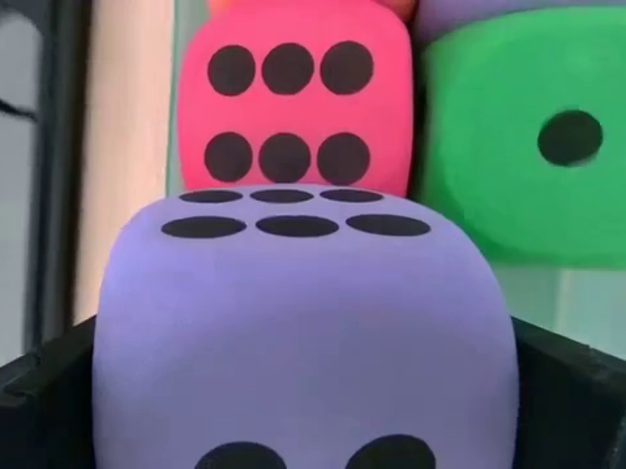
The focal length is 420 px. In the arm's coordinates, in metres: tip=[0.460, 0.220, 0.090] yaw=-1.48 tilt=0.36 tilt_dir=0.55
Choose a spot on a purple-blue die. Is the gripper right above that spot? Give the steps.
Purple-blue die: pixel (303, 351)
Where the gripper would land: (298, 312)
Offset right in the image ~ 0.005 m
Offset up in the image ~ 0.004 m
Image right, in the arm's axes = (cos(yaw), sin(yaw)) = (cos(-1.48), sin(-1.48)) = (0.091, -0.996)
Image up, in the arm's axes = (-sin(yaw), cos(yaw)) = (0.996, 0.091)
Move = offset right * image right + offset up * image up = 0.005 * (0.091, -0.996) + 0.004 * (0.996, 0.091) = (0.004, -0.005) m
Target = tip + move = (0.460, 0.220) + (0.004, -0.005) = (0.464, 0.215) m
Distance to move = sqrt(0.004**2 + (-0.005)**2) = 0.006 m
Lined up (within 0.02 m)? 0.006 < 0.02, so yes
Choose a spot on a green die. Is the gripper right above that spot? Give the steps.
Green die: pixel (547, 175)
Where the gripper would land: (298, 312)
Offset right in the image ~ 0.057 m
Offset up in the image ~ 0.034 m
Image right, in the arm's axes = (cos(yaw), sin(yaw)) = (cos(-1.48), sin(-1.48)) = (0.091, -0.996)
Image up, in the arm's axes = (-sin(yaw), cos(yaw)) = (0.996, 0.091)
Move = offset right * image right + offset up * image up = 0.057 * (0.091, -0.996) + 0.034 * (0.996, 0.091) = (0.039, -0.054) m
Target = tip + move = (0.460, 0.220) + (0.039, -0.054) = (0.499, 0.166) m
Distance to move = sqrt(0.039**2 + (-0.054)**2) = 0.067 m
Lined up (within 0.02 m)? 0.067 >= 0.02, so no
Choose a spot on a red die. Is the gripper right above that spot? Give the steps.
Red die: pixel (295, 97)
Where the gripper would land: (298, 312)
Offset right in the image ~ 0.001 m
Offset up in the image ~ 0.053 m
Image right, in the arm's axes = (cos(yaw), sin(yaw)) = (cos(-1.48), sin(-1.48)) = (0.091, -0.996)
Image up, in the arm's axes = (-sin(yaw), cos(yaw)) = (0.996, 0.091)
Move = offset right * image right + offset up * image up = 0.001 * (0.091, -0.996) + 0.053 * (0.996, 0.091) = (0.053, 0.004) m
Target = tip + move = (0.460, 0.220) + (0.053, 0.004) = (0.513, 0.224) m
Distance to move = sqrt(0.053**2 + 0.004**2) = 0.053 m
Lined up (within 0.02 m)? 0.053 >= 0.02, so no
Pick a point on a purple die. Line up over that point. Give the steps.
Purple die: pixel (433, 18)
Where the gripper would land: (298, 312)
Offset right in the image ~ 0.035 m
Offset up in the image ~ 0.076 m
Image right, in the arm's axes = (cos(yaw), sin(yaw)) = (cos(-1.48), sin(-1.48)) = (0.091, -0.996)
Image up, in the arm's axes = (-sin(yaw), cos(yaw)) = (0.996, 0.091)
Move = offset right * image right + offset up * image up = 0.035 * (0.091, -0.996) + 0.076 * (0.996, 0.091) = (0.079, -0.028) m
Target = tip + move = (0.460, 0.220) + (0.079, -0.028) = (0.539, 0.192) m
Distance to move = sqrt(0.079**2 + (-0.028)**2) = 0.084 m
Already lined up (within 0.02 m)? 0.084 >= 0.02, so no
